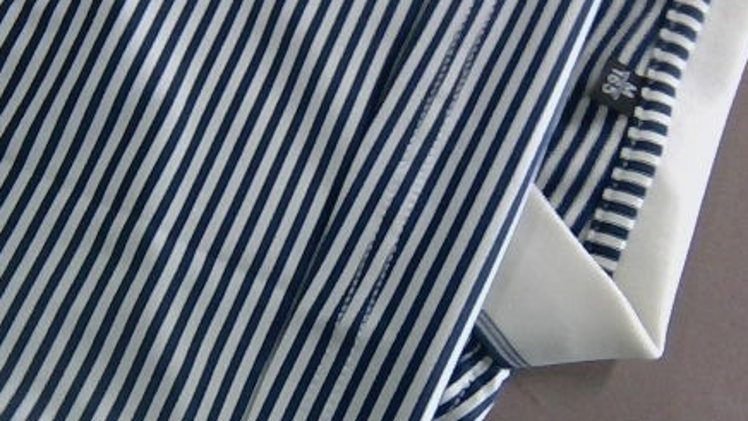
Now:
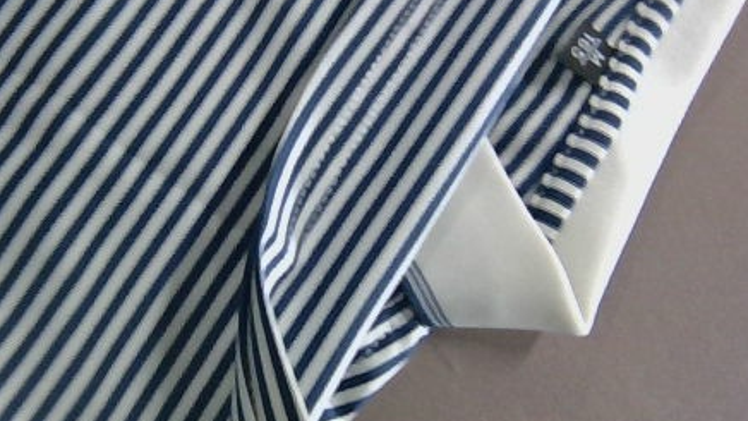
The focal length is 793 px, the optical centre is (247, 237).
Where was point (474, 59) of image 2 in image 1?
[510, 116]
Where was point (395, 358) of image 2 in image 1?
[482, 403]
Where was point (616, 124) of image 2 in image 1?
[657, 152]
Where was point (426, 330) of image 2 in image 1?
[507, 373]
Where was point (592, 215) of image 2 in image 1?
[648, 241]
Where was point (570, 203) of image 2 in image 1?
[625, 234]
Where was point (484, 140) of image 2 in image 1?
[530, 190]
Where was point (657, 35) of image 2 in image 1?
[684, 56]
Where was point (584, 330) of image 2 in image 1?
[657, 353]
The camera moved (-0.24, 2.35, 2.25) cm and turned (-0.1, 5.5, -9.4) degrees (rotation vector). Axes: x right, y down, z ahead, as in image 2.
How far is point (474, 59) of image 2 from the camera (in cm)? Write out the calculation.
Same point in image 1: (510, 116)
Lens distortion: small
Corrected for the turn = (510, 116) rotated by (0.1, -5.5, 9.4) degrees = (444, 155)
Disparity in y = 155 − 59 = 96 px
Pixels from centre = 155 − 237 = -82 px
Depth = (focal length × move down − pixels from centre × move ahead) / disparity = (793 × 2.35 − (-82) × 2.25) / 96 = (1863.55 − (-184.5)) / 96 = 2048.05 / 96 = 21.3 cm
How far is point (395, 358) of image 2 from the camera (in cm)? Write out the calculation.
Same point in image 1: (482, 403)
Lens distortion: small
Corrected for the turn = (482, 403) rotated by (0.1, -5.5, 9.4) degrees = (372, 427)
Disparity in y = 427 − 358 = 69 px
Pixels from centre = 427 − 237 = 190 px
Depth = (focal length × move down − pixels from centre × move ahead) / disparity = (793 × 2.35 − 190 × 2.25) / 69 = (1863.55 − 427.5) / 69 = 1436.05 / 69 = 20.8 cm
